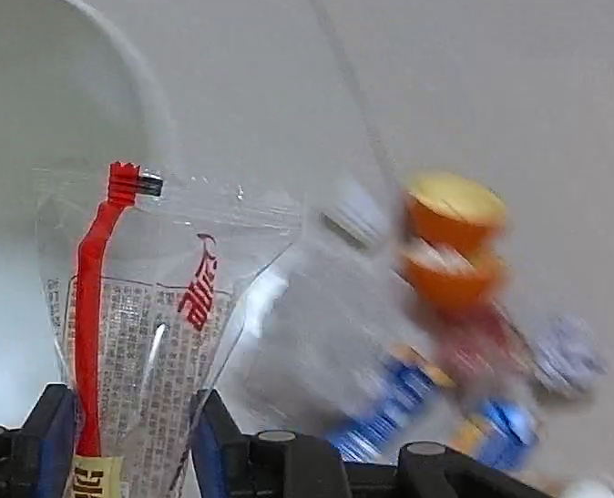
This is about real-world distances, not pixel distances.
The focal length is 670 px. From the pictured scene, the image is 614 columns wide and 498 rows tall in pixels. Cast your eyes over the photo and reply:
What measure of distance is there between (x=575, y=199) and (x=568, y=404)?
0.600 feet

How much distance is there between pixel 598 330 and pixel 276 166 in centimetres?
31.7

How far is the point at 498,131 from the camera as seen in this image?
0.610 metres

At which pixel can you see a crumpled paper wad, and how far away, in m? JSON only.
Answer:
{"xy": [565, 352], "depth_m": 0.517}

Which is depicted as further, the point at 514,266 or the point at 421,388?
the point at 514,266

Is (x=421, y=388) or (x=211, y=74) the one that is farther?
(x=211, y=74)

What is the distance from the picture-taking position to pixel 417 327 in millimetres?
540

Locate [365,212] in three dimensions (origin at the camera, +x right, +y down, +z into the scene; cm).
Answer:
(4.7, -2.8, 53.7)

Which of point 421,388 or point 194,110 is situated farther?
point 194,110

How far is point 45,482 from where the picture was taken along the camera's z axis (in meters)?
0.093

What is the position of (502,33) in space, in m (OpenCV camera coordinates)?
(0.207, -0.213, 0.651)

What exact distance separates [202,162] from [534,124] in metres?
0.315

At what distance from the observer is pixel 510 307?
1.820ft

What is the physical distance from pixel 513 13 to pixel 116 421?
25.84 inches

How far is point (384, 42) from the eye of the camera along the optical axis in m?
0.630

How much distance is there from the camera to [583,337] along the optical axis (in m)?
0.522

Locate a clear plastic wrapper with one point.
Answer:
(146, 315)

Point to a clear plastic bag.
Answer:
(293, 342)

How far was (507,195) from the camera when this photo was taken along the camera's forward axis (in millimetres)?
589

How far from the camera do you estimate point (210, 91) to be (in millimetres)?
590
